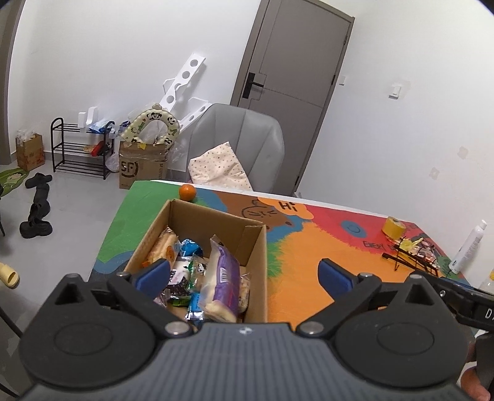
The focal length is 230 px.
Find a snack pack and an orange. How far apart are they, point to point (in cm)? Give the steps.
Snack pack: pixel (218, 301), depth ~ 24.1 cm
Orange: pixel (187, 192), depth ~ 53.6 cm
Offset across the image ~ 17.4 cm
Depth offset = 53.6 - 24.1 = 29.5 cm
Total distance = sqrt(offset across the image**2 + depth offset**2) = sqrt(17.4**2 + 29.5**2) = 34.2 cm
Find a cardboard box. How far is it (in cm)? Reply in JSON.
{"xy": [143, 162], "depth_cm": 165.0}
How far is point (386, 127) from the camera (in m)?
1.212
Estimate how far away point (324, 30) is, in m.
1.543
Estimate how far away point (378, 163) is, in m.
1.277
